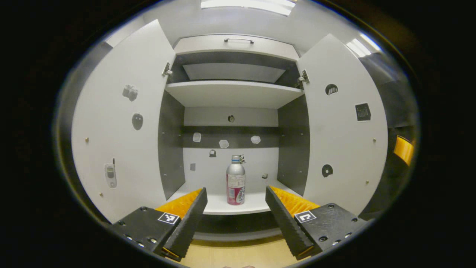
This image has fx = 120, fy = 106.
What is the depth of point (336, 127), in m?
0.22
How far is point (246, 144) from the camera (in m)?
0.57
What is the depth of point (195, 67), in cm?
42.7
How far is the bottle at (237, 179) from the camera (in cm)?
36.0
